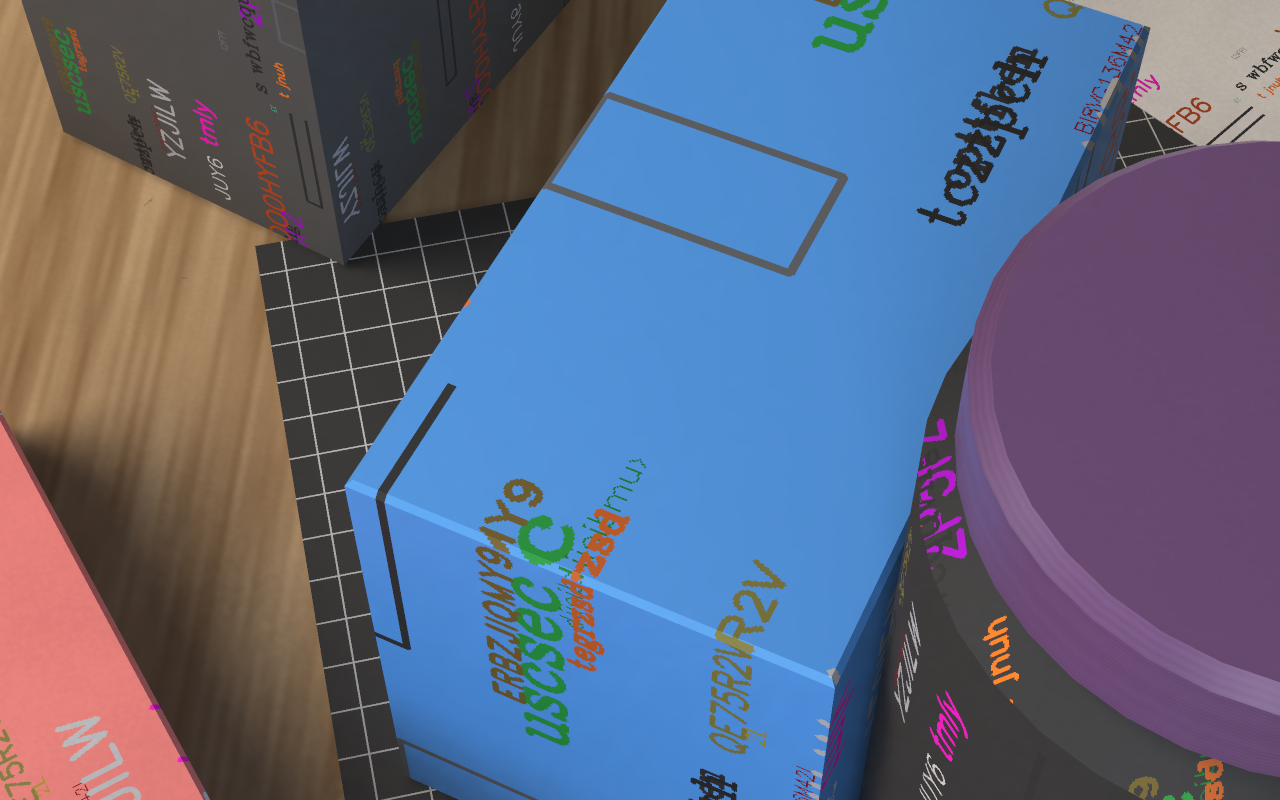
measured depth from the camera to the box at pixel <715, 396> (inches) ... 11
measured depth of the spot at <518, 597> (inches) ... 10
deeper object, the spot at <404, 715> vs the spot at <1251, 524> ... spot at <404, 715>
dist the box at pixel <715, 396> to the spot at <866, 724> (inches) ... 2
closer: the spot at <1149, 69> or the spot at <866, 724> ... spot at <866, 724>
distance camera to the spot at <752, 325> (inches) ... 11
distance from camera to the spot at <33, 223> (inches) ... 15
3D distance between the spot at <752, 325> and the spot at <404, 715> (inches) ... 3
